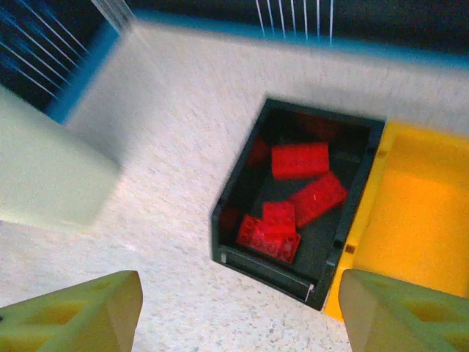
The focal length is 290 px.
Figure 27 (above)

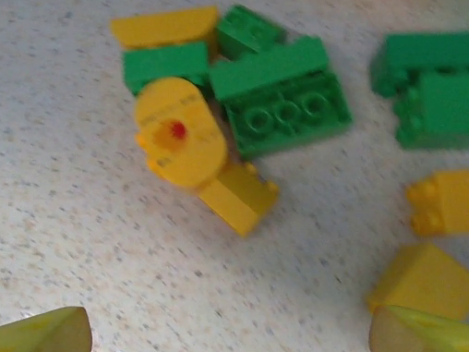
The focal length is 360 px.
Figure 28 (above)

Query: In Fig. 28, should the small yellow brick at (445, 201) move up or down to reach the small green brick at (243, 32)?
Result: up
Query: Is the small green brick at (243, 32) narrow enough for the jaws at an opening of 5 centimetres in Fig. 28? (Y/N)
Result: Y
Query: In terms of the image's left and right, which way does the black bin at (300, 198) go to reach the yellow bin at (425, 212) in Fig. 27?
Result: right
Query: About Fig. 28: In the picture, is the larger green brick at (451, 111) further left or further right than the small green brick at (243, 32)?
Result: right
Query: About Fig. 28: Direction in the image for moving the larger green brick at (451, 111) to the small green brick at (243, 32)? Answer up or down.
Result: up
